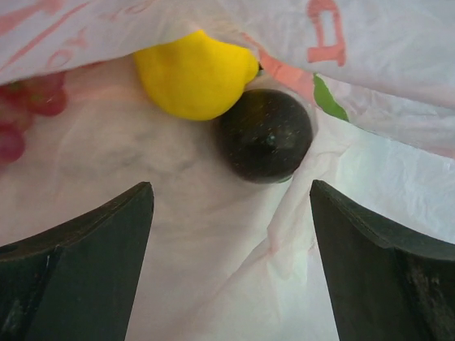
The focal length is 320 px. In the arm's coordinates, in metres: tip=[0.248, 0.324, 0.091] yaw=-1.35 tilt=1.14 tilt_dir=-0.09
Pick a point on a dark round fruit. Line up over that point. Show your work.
Dark round fruit: at (265, 135)
Where the gripper would land: (171, 195)
Offset right in the image ≈ 0.042 m
Offset up in the image ≈ 0.037 m
Image right, in the arm's axes = (cos(yaw), sin(yaw)) = (cos(-1.35), sin(-1.35)) = (0.219, -0.976)
Image up, in the arm's axes = (-sin(yaw), cos(yaw)) = (0.976, 0.219)
Move = offset right × image right + offset up × image up = 0.042 × (0.219, -0.976) + 0.037 × (0.976, 0.219) = (0.045, -0.033) m
Goal = tip + move = (0.248, 0.324) + (0.045, -0.033) = (0.293, 0.291) m
Distance to move = √(0.045² + (-0.033)²) = 0.056 m
Already lined up (within 0.02 m)? 0.056 ≥ 0.02, so no
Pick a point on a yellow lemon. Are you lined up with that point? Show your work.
Yellow lemon: at (195, 73)
Where the gripper would land: (171, 195)
Offset right in the image ≈ -0.012 m (measured in the arm's xy plane; from this camera angle, the point appears right of the landing spot)
Offset up in the image ≈ 0.062 m
Image right, in the arm's axes = (cos(yaw), sin(yaw)) = (cos(-1.35), sin(-1.35)) = (0.219, -0.976)
Image up, in the arm's axes = (-sin(yaw), cos(yaw)) = (0.976, 0.219)
Move = offset right × image right + offset up × image up = -0.012 × (0.219, -0.976) + 0.062 × (0.976, 0.219) = (0.058, 0.025) m
Goal = tip + move = (0.248, 0.324) + (0.058, 0.025) = (0.306, 0.349) m
Distance to move = √(0.058² + 0.025²) = 0.063 m
Lined up (within 0.02 m)? 0.063 ≥ 0.02, so no
